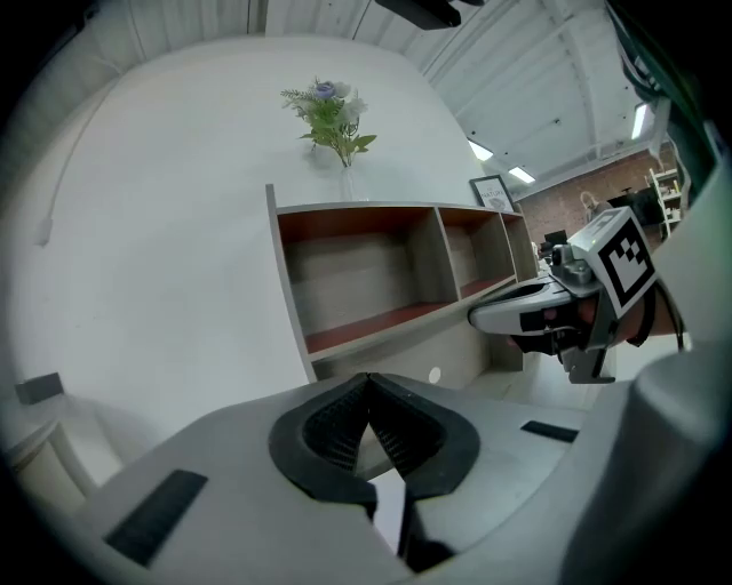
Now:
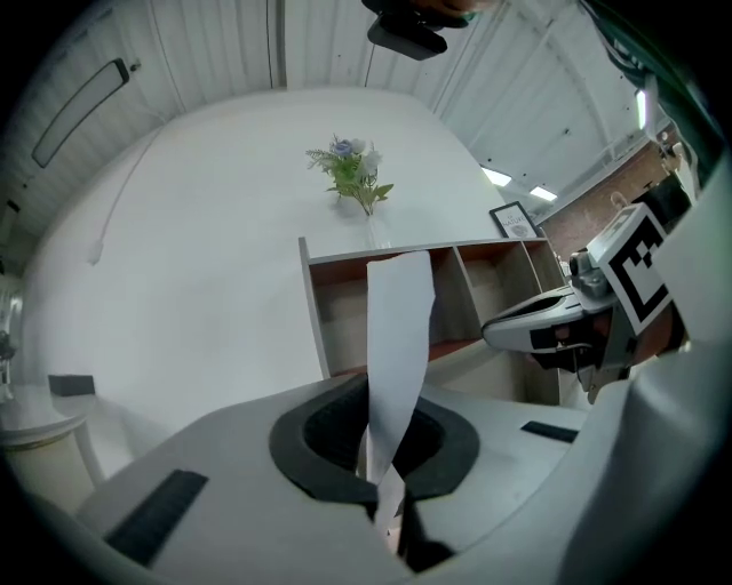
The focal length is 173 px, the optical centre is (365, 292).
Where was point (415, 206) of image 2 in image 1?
[396, 164]
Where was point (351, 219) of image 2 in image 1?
[326, 172]
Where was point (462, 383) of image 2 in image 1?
[433, 344]
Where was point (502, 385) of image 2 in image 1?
[471, 348]
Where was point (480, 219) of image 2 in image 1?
[460, 187]
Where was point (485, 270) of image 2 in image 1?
[460, 237]
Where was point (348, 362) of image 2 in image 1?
[320, 325]
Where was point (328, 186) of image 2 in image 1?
[303, 133]
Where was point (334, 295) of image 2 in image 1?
[306, 252]
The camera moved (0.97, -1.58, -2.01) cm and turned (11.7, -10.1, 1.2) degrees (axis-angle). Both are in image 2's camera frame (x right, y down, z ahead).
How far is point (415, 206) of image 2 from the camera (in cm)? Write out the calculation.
Same point in image 1: (396, 164)
Lens distortion: too large to triangulate
Estimated depth ≈ 57.1 cm
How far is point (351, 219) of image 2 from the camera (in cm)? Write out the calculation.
Same point in image 1: (326, 172)
Lens distortion: too large to triangulate
Estimated depth ≈ 50.3 cm
